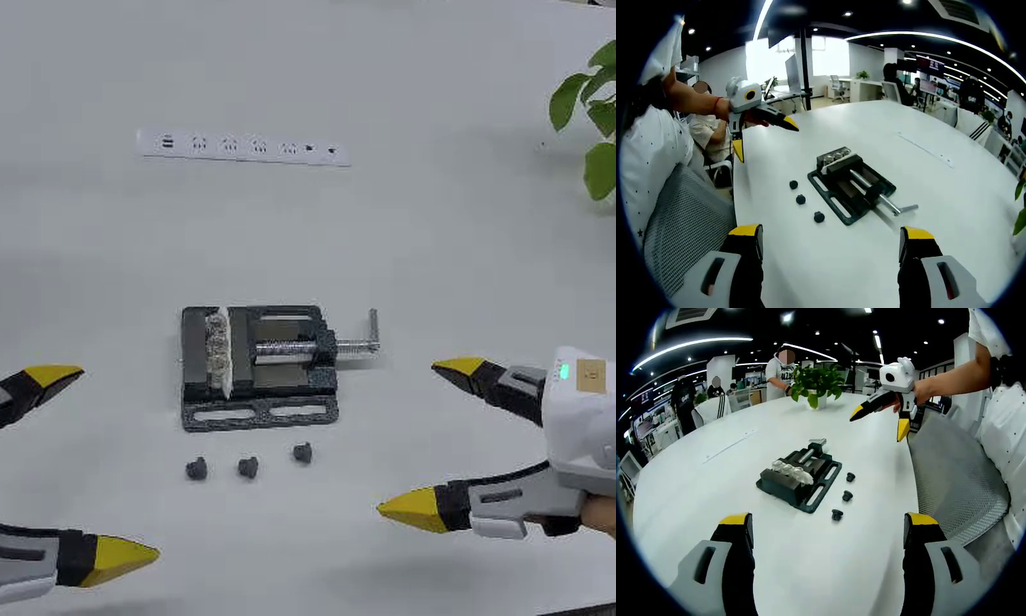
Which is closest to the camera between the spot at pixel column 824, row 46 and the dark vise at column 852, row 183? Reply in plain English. Of the spot at pixel column 824, row 46 and the dark vise at column 852, row 183, the one in front from the camera's view is the dark vise at column 852, row 183.
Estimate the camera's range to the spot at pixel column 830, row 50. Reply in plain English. The distance from the camera to the spot at pixel column 830, row 50 is 123.5 inches.
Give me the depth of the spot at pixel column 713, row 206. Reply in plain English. The camera is separated from the spot at pixel column 713, row 206 by 7.6 inches.
